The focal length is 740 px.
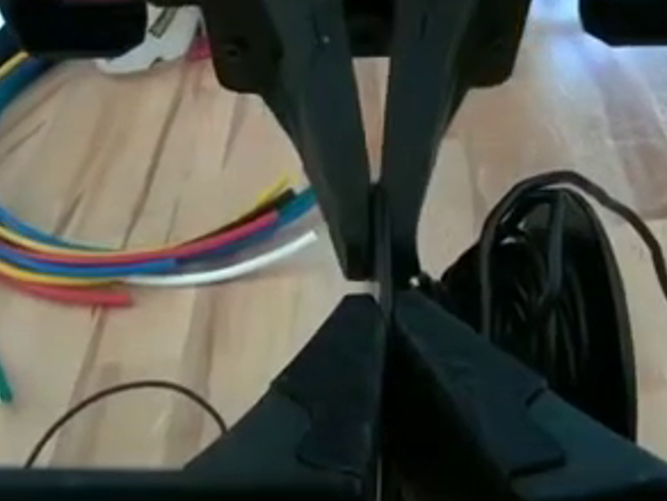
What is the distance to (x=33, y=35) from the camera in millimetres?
184

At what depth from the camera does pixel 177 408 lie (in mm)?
281

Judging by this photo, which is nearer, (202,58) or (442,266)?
(442,266)

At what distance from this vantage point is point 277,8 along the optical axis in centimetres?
14.3

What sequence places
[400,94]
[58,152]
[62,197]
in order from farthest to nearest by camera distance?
[58,152]
[62,197]
[400,94]

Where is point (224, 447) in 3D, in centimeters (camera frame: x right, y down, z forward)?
(-0.9, 1.6, 6.3)

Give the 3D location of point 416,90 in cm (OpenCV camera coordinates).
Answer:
(1.5, -3.0, 13.6)

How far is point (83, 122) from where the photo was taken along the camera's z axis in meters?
0.461

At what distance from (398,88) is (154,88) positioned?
1.233ft

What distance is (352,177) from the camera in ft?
0.426

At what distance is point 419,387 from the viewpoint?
0.081 metres

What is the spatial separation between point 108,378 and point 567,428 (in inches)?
10.24

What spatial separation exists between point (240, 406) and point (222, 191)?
5.40 inches

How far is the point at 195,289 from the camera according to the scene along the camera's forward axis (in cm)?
32.7

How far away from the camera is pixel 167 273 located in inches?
13.13

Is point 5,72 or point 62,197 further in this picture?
point 5,72

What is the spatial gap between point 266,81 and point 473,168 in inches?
7.99

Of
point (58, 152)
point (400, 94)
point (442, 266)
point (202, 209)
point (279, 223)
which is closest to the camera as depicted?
point (400, 94)

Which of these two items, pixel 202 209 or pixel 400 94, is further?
pixel 202 209

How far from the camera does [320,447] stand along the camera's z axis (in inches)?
2.45

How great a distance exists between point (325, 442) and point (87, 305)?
29.0 centimetres

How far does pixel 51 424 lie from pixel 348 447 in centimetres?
25.3

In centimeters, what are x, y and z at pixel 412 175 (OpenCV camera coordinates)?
(1.4, -1.3, 13.0)
